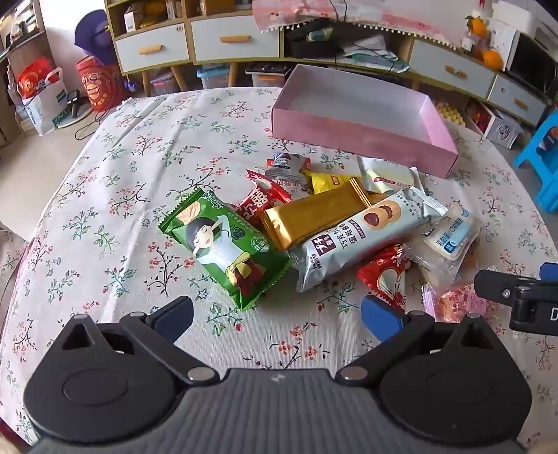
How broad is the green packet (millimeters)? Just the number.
48
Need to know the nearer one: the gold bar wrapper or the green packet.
green packet
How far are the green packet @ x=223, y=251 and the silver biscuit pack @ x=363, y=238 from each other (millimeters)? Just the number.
107
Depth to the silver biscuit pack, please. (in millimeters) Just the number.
195
